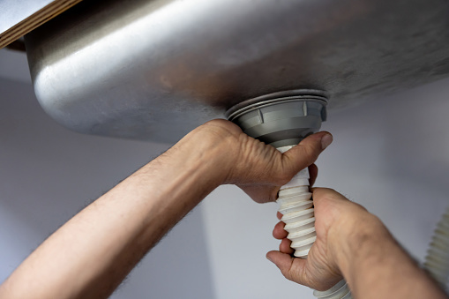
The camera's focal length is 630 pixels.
The longest visible dimension of the gray plastic drain fitting at [280, 115] is eleven centimetres.
The z-distance from the camera to the gray plastic drain fitting at [280, 115] is seventy centimetres.
